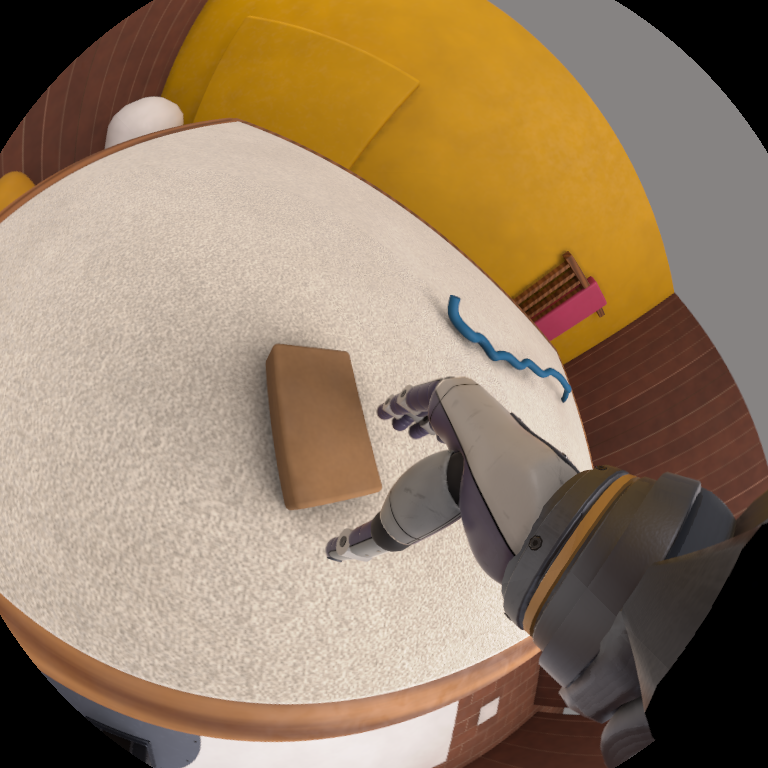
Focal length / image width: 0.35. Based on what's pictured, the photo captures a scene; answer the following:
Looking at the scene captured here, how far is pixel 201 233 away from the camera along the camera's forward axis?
25.3 centimetres

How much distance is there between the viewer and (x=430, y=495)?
0.092 metres

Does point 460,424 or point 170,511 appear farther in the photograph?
point 170,511

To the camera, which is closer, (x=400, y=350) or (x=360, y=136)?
(x=400, y=350)

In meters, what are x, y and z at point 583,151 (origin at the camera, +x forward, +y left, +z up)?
(0.821, -1.146, 1.335)

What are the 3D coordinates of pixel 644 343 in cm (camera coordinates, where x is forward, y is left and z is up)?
(153.2, -223.7, 34.8)

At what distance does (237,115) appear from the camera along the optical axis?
2.509ft

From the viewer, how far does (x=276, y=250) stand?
32.0 cm

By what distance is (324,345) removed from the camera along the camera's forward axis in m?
0.298

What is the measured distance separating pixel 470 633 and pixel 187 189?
2.425 feet

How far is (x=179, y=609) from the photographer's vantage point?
0.102 meters

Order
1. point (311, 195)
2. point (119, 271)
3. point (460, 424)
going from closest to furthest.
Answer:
1. point (460, 424)
2. point (119, 271)
3. point (311, 195)

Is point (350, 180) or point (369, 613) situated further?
point (350, 180)

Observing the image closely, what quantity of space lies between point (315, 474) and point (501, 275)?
6.201 feet

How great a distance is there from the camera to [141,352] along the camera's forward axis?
0.546 feet

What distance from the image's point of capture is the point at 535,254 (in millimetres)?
1470

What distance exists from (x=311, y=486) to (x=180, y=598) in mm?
140

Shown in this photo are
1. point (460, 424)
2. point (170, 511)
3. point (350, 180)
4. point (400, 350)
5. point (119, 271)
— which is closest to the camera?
point (460, 424)

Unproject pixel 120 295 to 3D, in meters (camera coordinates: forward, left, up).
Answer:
(0.164, 0.258, 0.087)

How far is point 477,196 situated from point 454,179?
17.0 cm

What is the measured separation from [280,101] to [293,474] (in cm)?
165.1

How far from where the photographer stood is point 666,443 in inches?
45.21

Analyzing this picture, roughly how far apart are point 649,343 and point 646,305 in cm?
35.5
